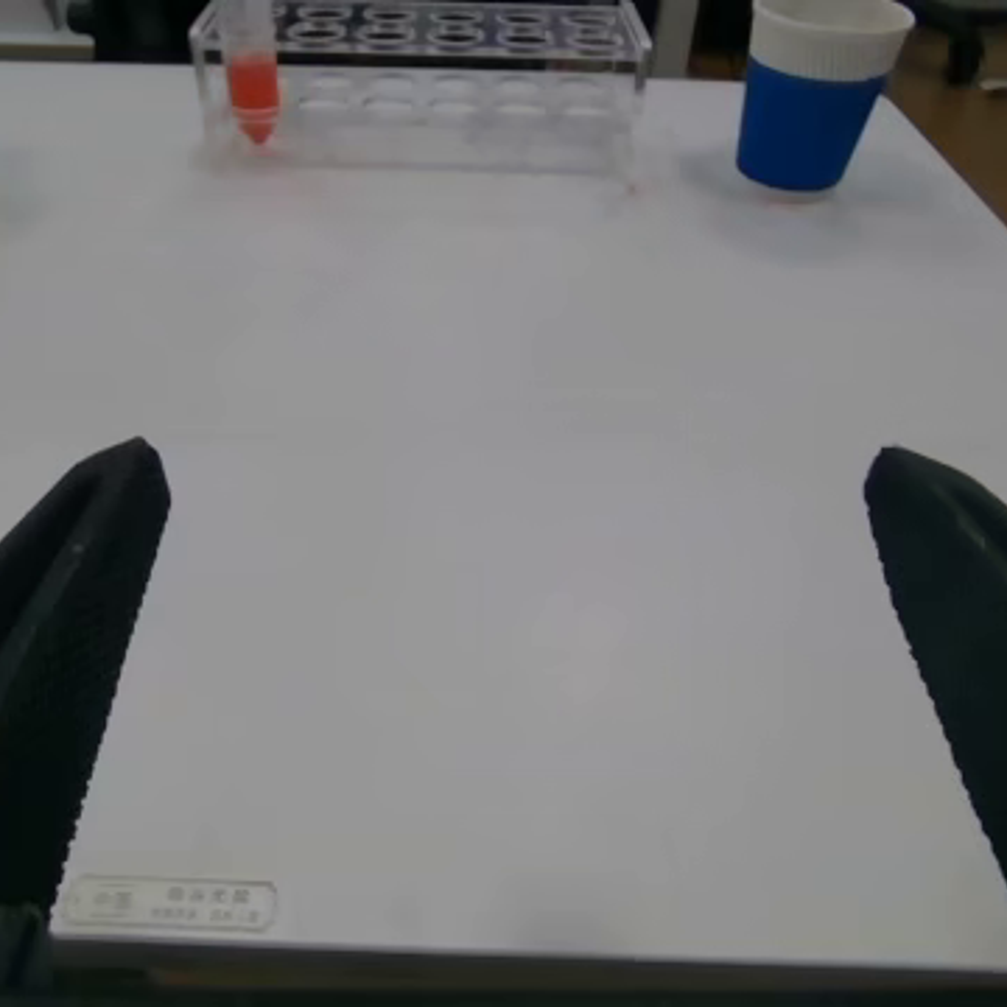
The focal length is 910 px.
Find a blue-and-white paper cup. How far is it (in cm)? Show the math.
Location: (826, 43)
Endpoints: (748, 85), (873, 100)
Apparent span = sqrt((873 - 748)^2 + (100 - 85)^2) = 126 px
Real span: about 6.2 cm
Distance from the camera = focal length * real span / apparent span = 910 * 6.2 / 126 = 44.8 cm
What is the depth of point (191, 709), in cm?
25.8
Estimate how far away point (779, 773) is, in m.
0.248
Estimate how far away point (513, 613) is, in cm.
28.7
